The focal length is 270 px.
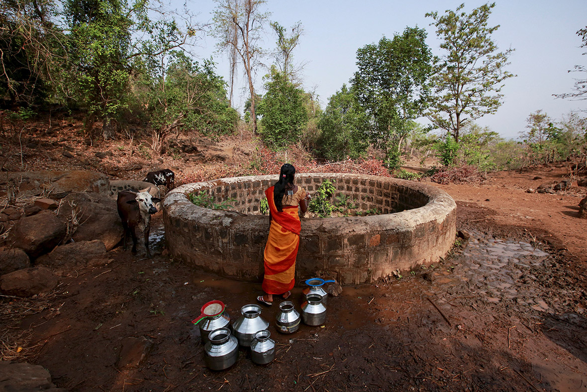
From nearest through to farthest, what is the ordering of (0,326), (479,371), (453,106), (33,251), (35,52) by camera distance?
(479,371) → (0,326) → (33,251) → (35,52) → (453,106)

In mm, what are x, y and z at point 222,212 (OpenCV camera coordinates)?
(-996, 236, 3742)

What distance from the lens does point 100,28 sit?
9.36 meters

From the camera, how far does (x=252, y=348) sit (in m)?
2.22

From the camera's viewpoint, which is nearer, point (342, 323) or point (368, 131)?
point (342, 323)

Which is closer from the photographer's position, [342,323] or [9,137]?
[342,323]

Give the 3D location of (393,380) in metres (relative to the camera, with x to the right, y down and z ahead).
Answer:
(0.77, 1.43, 2.08)

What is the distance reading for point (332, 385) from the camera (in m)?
2.05

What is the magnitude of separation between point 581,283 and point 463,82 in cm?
1296

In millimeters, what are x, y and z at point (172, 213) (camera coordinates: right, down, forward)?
(-1768, 262, 3930)

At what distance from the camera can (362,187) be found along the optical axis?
21.7 ft

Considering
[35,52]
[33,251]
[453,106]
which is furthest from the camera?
[453,106]

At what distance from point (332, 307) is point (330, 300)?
0.13m

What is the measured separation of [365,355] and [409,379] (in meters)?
0.37

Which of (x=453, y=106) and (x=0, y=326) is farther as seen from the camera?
(x=453, y=106)

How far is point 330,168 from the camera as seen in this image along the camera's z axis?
1040 cm

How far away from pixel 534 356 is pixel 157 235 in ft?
18.7

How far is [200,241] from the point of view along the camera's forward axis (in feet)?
12.1

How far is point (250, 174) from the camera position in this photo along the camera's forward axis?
29.4 ft

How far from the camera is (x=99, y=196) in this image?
17.9 ft

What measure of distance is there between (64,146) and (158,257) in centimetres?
986

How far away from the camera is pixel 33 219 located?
12.8ft

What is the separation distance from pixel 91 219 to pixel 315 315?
422 cm
